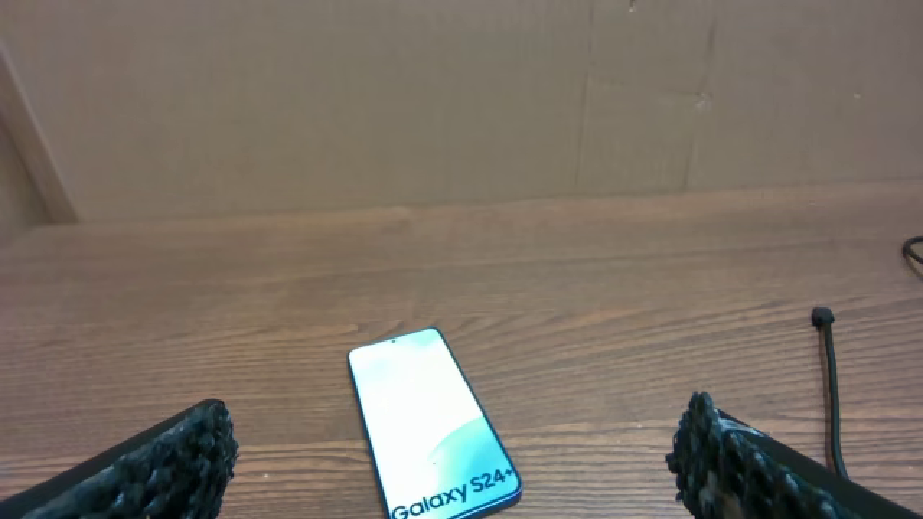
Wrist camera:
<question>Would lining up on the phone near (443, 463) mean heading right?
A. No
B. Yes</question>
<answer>A. No</answer>
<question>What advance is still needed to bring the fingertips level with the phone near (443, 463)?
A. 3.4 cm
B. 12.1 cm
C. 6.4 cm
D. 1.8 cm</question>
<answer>B. 12.1 cm</answer>
